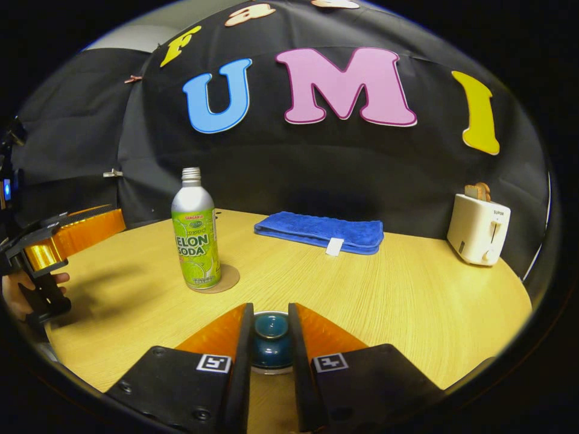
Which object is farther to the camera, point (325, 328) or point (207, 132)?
point (207, 132)

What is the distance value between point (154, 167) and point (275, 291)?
3.133ft

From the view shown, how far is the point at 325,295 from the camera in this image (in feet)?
0.914

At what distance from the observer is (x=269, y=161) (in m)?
0.634

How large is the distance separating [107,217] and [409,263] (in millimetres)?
539

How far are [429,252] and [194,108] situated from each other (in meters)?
1.017

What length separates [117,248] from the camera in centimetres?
38.9

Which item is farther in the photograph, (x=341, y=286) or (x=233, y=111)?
(x=233, y=111)

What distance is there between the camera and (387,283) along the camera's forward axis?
0.988ft

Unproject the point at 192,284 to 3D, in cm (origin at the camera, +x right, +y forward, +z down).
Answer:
(-15.6, 26.7, 12.5)

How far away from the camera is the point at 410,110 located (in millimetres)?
374

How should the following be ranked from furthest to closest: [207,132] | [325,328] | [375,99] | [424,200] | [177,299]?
[207,132]
[424,200]
[375,99]
[177,299]
[325,328]

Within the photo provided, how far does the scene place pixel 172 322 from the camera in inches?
7.43

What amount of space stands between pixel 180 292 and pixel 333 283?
0.263 metres

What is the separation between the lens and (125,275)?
10.77 inches

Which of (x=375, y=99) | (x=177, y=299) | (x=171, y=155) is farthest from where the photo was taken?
(x=171, y=155)

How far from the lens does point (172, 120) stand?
692 millimetres

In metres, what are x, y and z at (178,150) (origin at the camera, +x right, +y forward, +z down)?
(-0.515, 0.756, -0.362)

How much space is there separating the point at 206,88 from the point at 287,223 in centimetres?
70.6

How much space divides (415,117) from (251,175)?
595mm

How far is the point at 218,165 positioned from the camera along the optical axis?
0.716 m

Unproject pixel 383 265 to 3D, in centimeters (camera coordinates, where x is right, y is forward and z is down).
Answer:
(20.4, 37.0, 11.5)

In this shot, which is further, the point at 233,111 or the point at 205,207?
the point at 233,111
